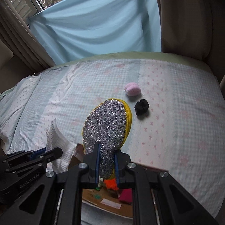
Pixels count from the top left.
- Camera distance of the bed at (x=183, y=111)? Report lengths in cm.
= 39.6
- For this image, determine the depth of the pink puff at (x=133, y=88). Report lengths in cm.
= 46.3
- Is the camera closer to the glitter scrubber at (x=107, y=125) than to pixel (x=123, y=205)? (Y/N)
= Y
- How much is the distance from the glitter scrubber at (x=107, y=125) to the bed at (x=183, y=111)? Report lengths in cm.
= 42.1
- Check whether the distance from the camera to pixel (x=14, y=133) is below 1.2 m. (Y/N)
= Y
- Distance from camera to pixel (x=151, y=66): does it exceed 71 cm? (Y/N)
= N
